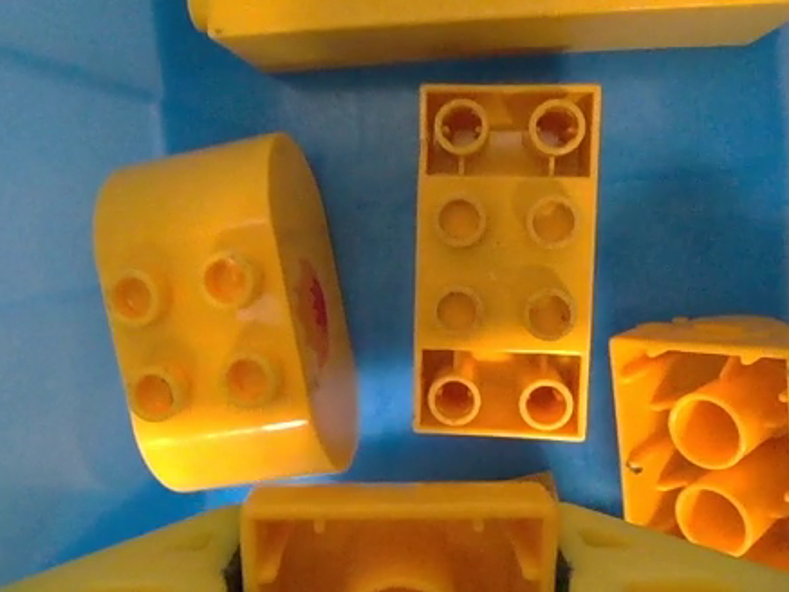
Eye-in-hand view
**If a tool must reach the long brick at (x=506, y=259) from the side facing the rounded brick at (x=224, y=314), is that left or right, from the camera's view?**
left

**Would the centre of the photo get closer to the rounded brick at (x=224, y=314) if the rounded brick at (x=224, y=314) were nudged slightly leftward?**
no

